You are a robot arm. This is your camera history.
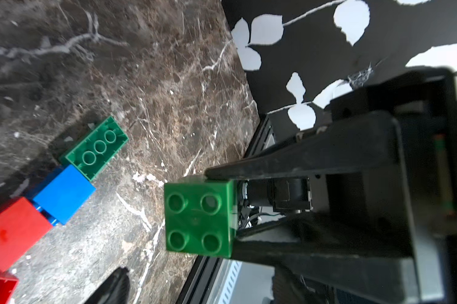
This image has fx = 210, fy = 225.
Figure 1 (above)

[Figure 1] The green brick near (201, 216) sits 9.2 centimetres from the camera.
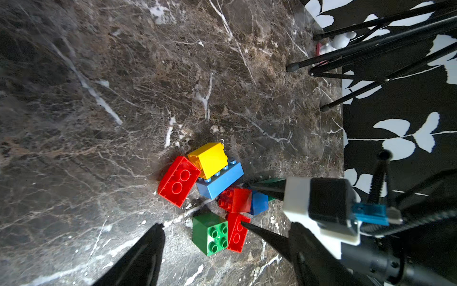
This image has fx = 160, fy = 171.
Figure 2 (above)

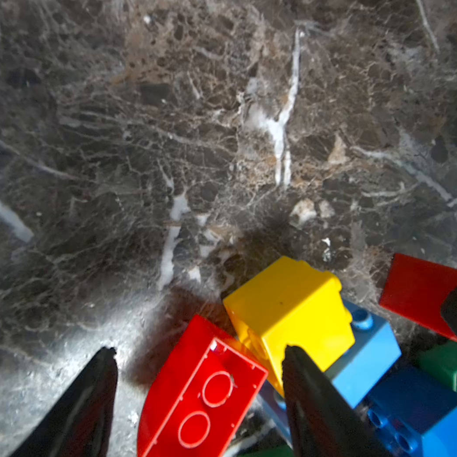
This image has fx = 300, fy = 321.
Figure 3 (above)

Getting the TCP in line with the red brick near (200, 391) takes 0.2 centimetres right and 2.7 centimetres down.
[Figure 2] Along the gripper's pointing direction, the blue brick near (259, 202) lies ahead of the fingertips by 12.6 centimetres.
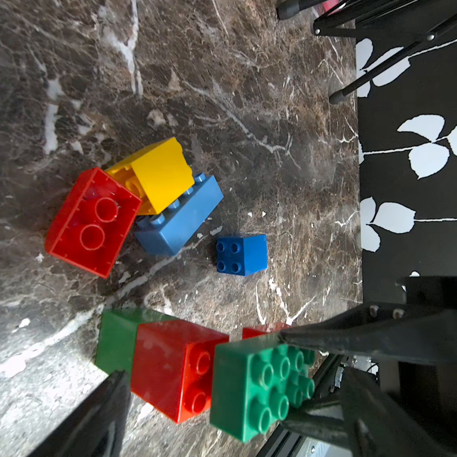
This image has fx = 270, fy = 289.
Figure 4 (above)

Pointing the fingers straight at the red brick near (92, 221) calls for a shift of 7.4 centimetres left and 2.7 centimetres up.
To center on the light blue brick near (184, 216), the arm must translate left.
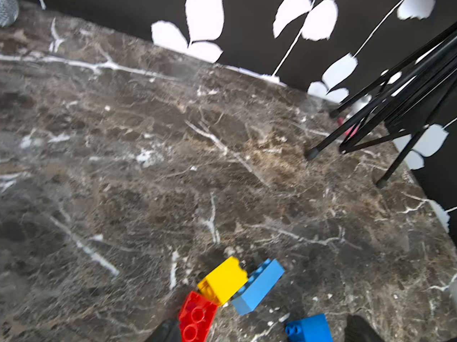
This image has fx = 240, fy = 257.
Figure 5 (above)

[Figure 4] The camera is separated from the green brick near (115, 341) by 15.2 centimetres.
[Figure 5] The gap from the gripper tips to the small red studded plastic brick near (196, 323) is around 16.8 centimetres.
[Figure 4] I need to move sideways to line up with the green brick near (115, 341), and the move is 6.6 centimetres left.
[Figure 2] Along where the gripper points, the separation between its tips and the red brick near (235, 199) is 10.6 centimetres.
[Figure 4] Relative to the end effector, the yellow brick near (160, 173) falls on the left.
